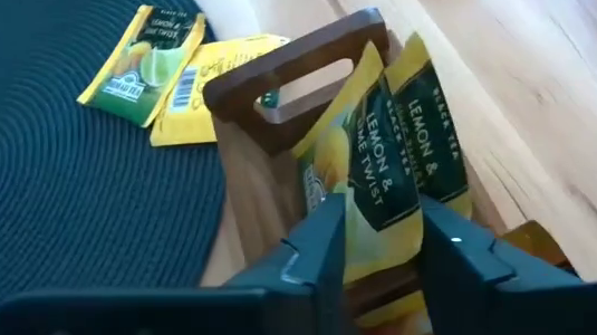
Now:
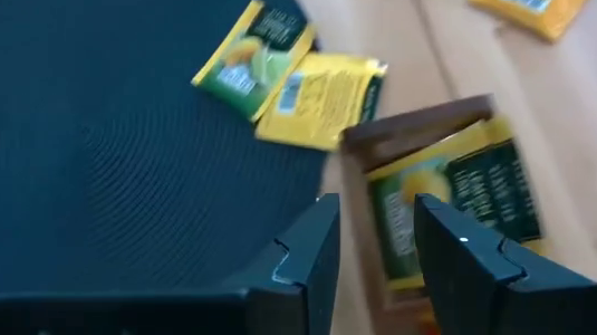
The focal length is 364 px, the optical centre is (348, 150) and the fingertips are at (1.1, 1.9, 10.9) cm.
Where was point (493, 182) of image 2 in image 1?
[409, 123]
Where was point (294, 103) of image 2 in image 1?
[188, 97]
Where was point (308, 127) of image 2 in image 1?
[205, 119]
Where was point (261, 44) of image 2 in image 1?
[150, 47]
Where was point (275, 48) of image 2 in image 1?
[165, 48]
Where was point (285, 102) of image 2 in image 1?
[178, 99]
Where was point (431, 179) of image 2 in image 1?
[339, 136]
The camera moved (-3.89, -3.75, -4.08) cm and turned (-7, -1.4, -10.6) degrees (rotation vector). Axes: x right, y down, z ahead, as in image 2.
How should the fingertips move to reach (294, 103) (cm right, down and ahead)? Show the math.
In image 1: (188, 97)
Lens distortion: small
Without the rotation = (188, 97) rotated by (7, 1.4, 10.6) degrees = (211, 23)
Shift in x = 211 - 294 = -83 px
Pixels from centre = 211 - 348 = -137 px
Depth = (focal length × move right - pixels from centre × move ahead) / shift = (364 × (-3.89) - (-137) × (-4.08)) / (-83) = (-1415.96 - 558.96) / (-83) = -1974.92 / (-83) = 23.8 cm
Right of the camera = (x - centre x) × depth / focal length = (294 - 348) × 23.8 / 364 = -3.5 cm
Down from the camera = (y - centre y) × depth / focal length = (103 - 150) × 23.8 / 364 = -3.1 cm
From the fingertips = (right, down, depth) - fingertips = (-3.5, -3.1, 23.8) - (1.1, 1.9, 10.9) = (-4.6, -5.0, 12.9) cm
Between the fingers? no
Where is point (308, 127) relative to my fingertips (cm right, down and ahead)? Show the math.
In image 1: (205, 119)
Lens distortion: small
Without the rotation = (205, 119) rotated by (7, 1.4, 10.6) degrees = (224, 49)
Shift in x = 224 - 308 = -84 px
Pixels from centre = 224 - 348 = -124 px
Depth = (focal length × move right - pixels from centre × move ahead) / shift = (364 × (-3.89) - (-124) × (-4.08)) / (-84) = (-1415.96 - 505.92) / (-84) = -1921.88 / (-84) = 22.9 cm
Right of the camera = (x - centre x) × depth / focal length = (308 - 348) × 22.9 / 364 = -2.5 cm
Down from the camera = (y - centre y) × depth / focal length = (127 - 150) × 22.9 / 364 = -1.4 cm
From the fingertips = (right, down, depth) - fingertips = (-2.5, -1.4, 22.9) - (1.1, 1.9, 10.9) = (-3.6, -3.3, 12.0) cm
Between the fingers? no
